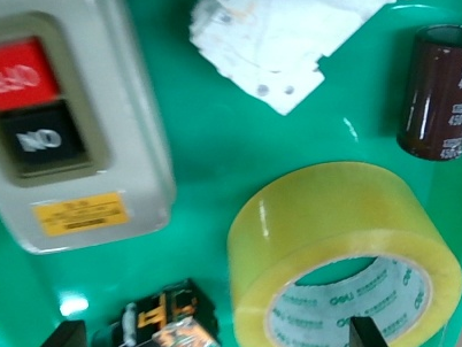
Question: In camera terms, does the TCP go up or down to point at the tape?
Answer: up

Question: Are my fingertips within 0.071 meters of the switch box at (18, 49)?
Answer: no

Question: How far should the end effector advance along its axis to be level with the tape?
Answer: 0.023 meters

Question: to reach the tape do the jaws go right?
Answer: yes

